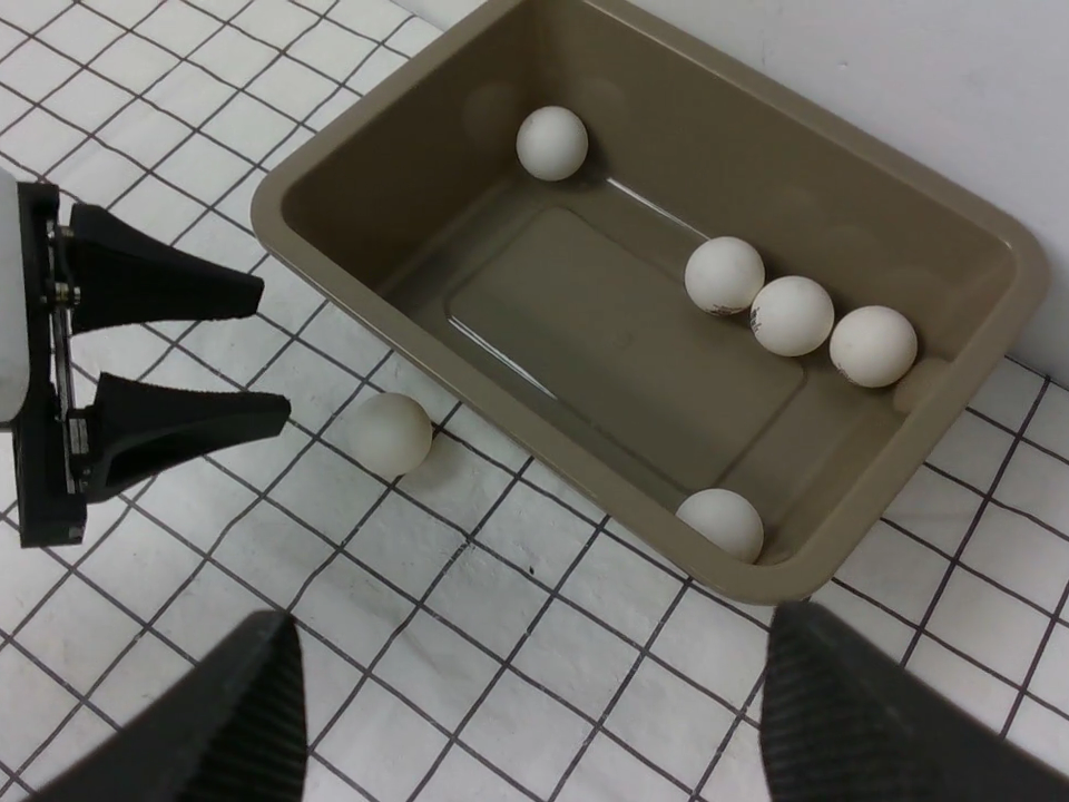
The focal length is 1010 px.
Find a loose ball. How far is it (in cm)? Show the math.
Pixel: (389, 436)
Edges: (359, 404), (420, 465)
Apparent size = √((420 - 359)² + (465 - 404)²) = 86 px
True size ≈ 4.1 cm
Depth = focal length · true size / apparent size = 1010 · 4.1 / 86 = 48.2 cm
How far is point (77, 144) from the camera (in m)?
0.591
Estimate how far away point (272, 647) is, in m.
0.103
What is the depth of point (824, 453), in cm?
50.1
